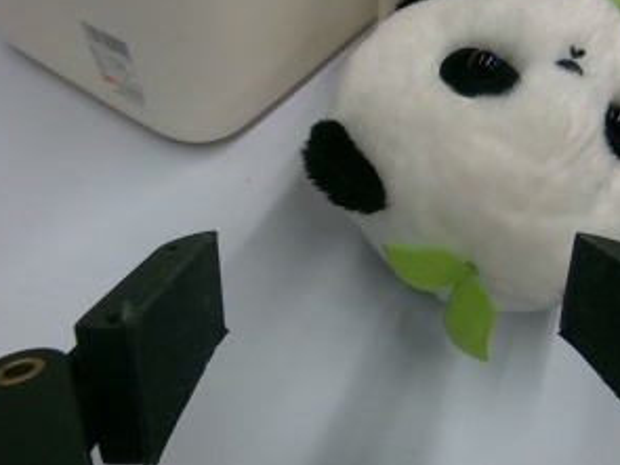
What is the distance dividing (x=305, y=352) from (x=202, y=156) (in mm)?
118

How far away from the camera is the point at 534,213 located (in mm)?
137

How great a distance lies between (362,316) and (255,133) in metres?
0.120

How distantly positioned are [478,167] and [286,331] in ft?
0.345

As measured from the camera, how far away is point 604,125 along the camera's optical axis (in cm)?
13.5

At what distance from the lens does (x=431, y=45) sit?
153 millimetres

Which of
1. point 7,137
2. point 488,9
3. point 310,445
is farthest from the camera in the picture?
point 7,137

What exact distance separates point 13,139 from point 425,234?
213mm

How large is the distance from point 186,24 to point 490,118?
0.116 metres

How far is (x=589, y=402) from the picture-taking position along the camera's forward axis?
0.185 meters

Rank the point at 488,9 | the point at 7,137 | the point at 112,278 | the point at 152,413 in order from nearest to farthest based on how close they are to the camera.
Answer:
the point at 152,413 → the point at 488,9 → the point at 112,278 → the point at 7,137

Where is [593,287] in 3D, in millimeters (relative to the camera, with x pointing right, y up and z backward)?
(56, -11, -85)

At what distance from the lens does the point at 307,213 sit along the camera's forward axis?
23.0 centimetres

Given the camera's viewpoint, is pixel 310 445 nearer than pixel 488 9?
No

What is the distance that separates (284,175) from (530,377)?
0.152 m

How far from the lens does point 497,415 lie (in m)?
0.181

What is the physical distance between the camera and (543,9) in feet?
0.464

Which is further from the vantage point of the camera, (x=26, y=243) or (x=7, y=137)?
(x=7, y=137)

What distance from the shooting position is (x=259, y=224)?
22.5 centimetres

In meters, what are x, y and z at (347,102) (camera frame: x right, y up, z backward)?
(0.014, 0.047, -0.165)

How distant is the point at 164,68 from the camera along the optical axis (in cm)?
19.4

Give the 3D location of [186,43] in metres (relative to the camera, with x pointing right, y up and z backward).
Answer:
(-0.048, 0.074, -0.181)

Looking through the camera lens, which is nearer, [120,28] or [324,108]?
[120,28]
